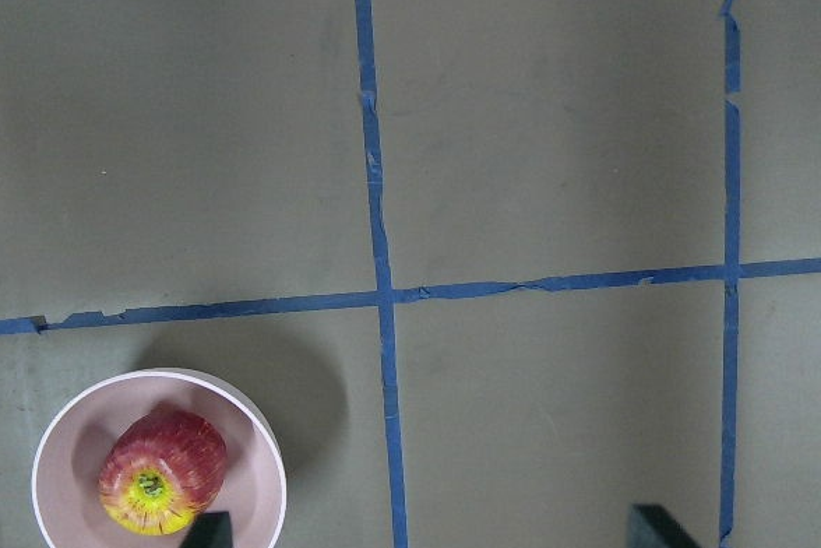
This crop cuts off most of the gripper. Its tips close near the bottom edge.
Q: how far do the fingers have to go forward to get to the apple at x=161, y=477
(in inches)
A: 8.3in or so.
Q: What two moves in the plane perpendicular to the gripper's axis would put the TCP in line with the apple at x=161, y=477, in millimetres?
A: The gripper should go 139mm to the left and 71mm down.
